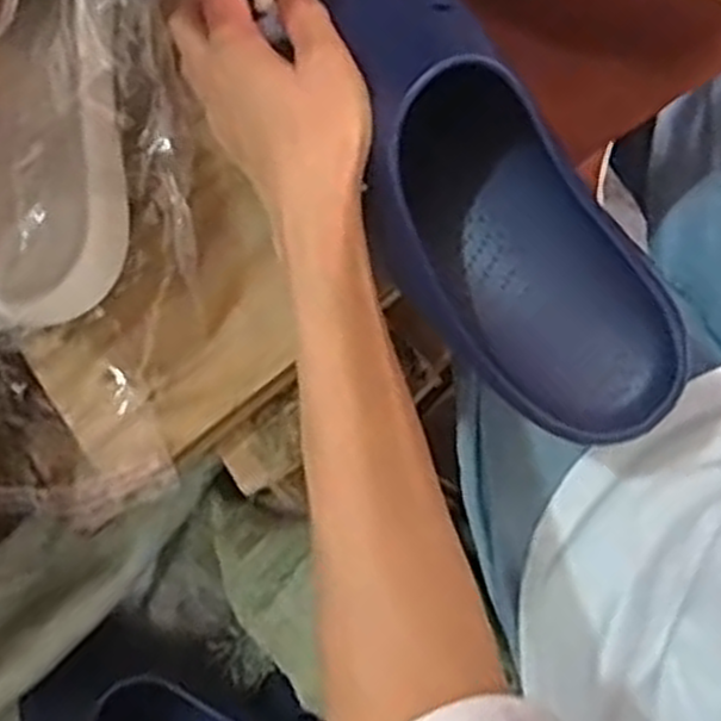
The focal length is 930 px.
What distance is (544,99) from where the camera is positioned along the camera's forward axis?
500 mm

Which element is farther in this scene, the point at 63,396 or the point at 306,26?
the point at 63,396

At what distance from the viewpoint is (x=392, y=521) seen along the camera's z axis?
1.152 feet

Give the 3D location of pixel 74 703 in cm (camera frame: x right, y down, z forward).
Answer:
(-23.3, 27.5, 86.9)

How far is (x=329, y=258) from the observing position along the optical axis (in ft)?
1.173

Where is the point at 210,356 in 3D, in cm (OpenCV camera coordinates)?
(-7.4, -0.5, 48.0)

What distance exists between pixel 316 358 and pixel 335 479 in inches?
1.74

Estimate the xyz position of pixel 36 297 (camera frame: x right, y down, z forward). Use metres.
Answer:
(-0.147, -0.032, 0.444)

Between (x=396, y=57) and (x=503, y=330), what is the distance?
0.132 m

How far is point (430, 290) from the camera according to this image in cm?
40.4

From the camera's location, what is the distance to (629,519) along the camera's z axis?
1.666ft

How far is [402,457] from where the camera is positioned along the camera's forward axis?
0.366 m

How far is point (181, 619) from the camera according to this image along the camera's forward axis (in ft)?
2.831

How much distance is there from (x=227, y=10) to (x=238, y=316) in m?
0.155

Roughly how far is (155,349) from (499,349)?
17.2 cm

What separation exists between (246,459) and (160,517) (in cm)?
23.6

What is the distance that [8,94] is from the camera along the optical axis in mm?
430

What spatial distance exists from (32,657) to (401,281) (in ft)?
1.723

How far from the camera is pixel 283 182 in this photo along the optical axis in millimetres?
367
